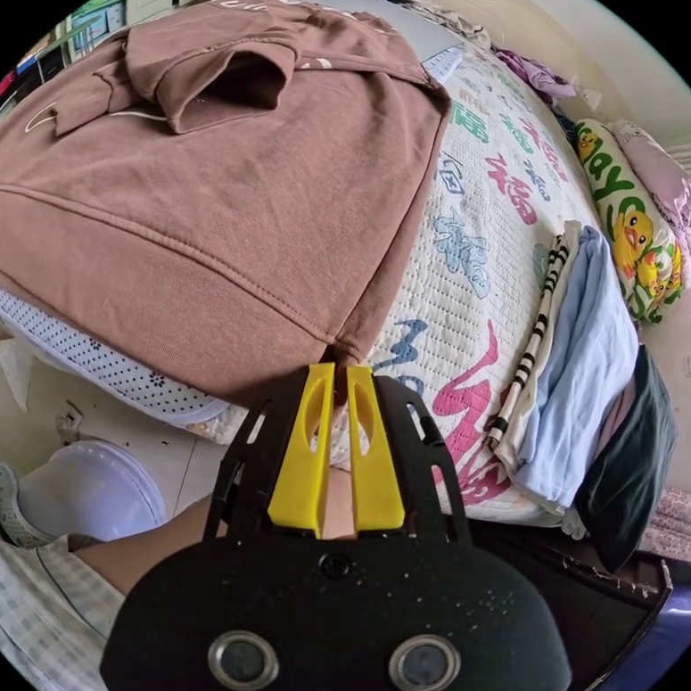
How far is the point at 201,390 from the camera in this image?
154 mm

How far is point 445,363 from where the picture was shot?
237 mm

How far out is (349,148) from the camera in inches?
8.21

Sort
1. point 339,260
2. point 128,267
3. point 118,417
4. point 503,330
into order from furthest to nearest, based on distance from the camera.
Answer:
point 118,417, point 503,330, point 339,260, point 128,267

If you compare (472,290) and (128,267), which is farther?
(472,290)

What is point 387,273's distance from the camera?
207mm

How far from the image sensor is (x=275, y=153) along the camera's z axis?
176 mm

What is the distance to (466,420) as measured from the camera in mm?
245

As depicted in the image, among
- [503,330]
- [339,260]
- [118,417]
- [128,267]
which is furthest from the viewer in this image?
[118,417]

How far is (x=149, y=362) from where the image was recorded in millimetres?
137

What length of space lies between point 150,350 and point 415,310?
22.1cm

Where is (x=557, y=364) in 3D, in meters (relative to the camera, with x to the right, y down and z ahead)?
(0.295, 0.017, 0.280)

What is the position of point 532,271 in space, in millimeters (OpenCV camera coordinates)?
(286, -122, 323)

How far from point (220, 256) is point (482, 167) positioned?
1.323 feet

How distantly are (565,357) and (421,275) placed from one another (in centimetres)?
25.6

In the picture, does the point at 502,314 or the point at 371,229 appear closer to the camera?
the point at 371,229

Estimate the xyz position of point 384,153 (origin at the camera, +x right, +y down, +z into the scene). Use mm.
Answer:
(40, -199, 222)

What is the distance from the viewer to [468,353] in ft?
0.81

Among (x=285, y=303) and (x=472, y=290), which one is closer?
(x=285, y=303)

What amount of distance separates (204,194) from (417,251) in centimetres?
19.6

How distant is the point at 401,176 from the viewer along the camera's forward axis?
0.741 feet

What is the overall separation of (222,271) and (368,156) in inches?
7.19

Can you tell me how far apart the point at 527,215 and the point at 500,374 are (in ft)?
0.96
